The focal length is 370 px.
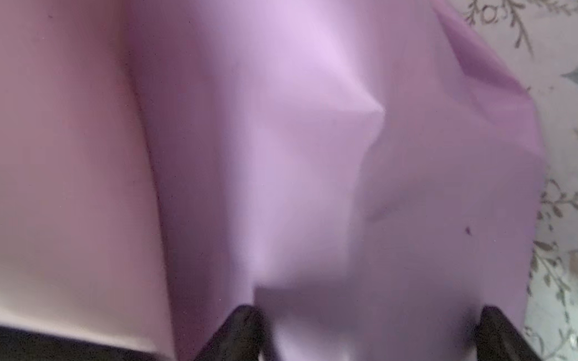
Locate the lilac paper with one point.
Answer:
(271, 81)

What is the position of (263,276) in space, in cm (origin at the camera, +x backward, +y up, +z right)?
(-9.7, -2.1, -0.5)

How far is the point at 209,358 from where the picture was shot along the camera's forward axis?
85 mm

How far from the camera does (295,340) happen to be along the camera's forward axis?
0.303 feet

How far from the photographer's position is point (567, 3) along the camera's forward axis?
0.085m

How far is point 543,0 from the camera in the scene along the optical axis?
0.296ft

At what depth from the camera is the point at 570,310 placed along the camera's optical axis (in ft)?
0.333

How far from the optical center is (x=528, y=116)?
99 mm

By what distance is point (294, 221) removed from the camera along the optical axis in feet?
0.298

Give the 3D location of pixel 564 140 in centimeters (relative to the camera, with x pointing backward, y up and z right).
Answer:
(-9.3, 1.0, 7.9)

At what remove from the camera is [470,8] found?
0.363 feet
